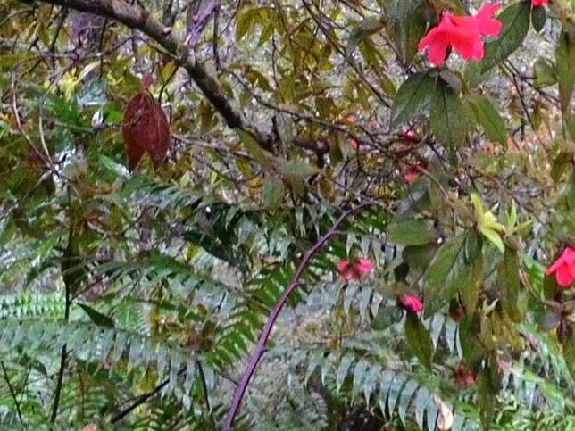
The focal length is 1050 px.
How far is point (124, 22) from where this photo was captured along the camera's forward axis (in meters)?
1.75

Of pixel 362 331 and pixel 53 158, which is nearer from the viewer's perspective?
pixel 53 158

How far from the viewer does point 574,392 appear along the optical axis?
3.44 m

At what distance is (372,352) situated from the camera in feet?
7.45

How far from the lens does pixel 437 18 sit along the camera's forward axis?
1295 millimetres

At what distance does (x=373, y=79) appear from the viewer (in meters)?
2.67

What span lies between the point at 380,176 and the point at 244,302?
422mm

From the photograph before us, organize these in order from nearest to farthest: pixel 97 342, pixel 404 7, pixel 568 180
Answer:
pixel 404 7, pixel 568 180, pixel 97 342

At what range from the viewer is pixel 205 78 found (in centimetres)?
191

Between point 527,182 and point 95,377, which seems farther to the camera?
point 527,182

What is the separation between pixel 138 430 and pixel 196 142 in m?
0.60

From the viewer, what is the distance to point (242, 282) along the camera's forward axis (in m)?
2.45

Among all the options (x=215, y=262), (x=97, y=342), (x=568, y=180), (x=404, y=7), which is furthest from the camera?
(x=215, y=262)

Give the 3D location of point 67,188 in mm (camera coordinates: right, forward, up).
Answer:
(-435, 2190, 58)

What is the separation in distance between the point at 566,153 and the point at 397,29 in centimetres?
35

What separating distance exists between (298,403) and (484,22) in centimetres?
180

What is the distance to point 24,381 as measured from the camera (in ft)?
7.89

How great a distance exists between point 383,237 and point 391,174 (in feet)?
0.74

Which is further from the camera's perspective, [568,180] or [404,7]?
[568,180]

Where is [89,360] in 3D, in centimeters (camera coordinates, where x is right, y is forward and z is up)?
(-37, 209, -27)

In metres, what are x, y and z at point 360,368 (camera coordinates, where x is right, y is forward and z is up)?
(0.15, 2.18, -0.31)

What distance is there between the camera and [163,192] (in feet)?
7.76

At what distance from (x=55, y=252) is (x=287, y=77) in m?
0.65
